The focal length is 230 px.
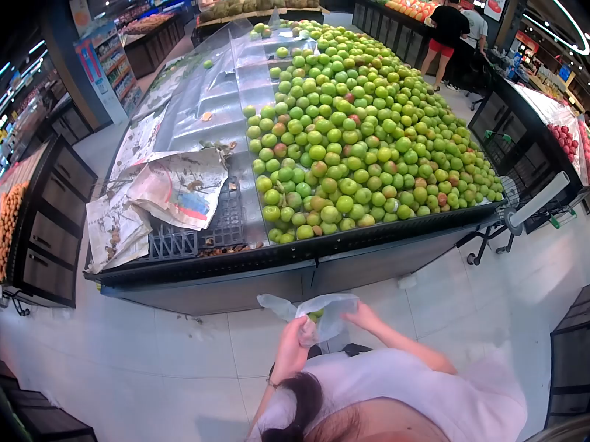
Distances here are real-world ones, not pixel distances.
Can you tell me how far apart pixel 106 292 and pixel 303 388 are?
2.667 ft

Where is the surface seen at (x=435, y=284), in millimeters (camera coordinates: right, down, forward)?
(935, 418, 1265)

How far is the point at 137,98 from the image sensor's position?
216.2 cm

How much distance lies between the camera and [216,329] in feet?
4.139

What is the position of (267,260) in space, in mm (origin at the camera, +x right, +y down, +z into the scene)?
(-75, 106, 607)

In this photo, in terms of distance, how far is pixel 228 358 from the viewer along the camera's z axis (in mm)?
1165

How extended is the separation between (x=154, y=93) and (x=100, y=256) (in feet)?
2.965

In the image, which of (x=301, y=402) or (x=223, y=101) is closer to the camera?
(x=301, y=402)

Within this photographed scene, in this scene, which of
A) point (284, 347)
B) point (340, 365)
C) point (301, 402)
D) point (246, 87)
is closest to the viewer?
point (301, 402)

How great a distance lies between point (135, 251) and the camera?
538 mm

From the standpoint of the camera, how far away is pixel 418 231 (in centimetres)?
64.1

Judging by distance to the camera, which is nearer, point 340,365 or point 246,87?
point 340,365

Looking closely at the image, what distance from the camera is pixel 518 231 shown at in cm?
51.7

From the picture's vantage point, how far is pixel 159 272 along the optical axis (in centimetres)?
54.0

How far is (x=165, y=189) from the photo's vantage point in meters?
0.551

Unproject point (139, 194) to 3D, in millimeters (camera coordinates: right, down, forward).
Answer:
(-417, -75, 502)

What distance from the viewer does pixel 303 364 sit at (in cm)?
34.5

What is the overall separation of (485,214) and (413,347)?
0.599 metres

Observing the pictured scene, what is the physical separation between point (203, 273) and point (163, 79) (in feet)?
3.834

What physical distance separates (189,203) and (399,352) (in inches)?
23.68

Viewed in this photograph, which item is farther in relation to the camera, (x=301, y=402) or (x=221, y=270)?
(x=221, y=270)

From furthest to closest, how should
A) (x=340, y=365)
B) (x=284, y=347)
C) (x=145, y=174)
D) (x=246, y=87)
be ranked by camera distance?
(x=246, y=87) > (x=145, y=174) > (x=284, y=347) > (x=340, y=365)

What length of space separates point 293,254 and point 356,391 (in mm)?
411
